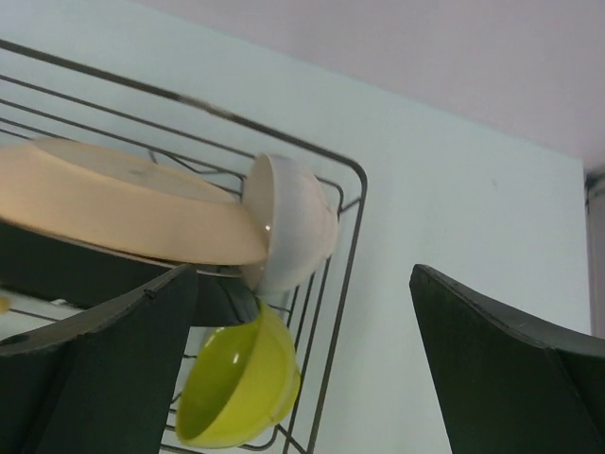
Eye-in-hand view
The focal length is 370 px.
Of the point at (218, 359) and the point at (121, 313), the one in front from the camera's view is the point at (121, 313).
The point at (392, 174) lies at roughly 46.2 cm from the camera.
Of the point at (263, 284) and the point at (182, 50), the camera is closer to the point at (263, 284).
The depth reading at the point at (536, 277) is 46.3 cm.
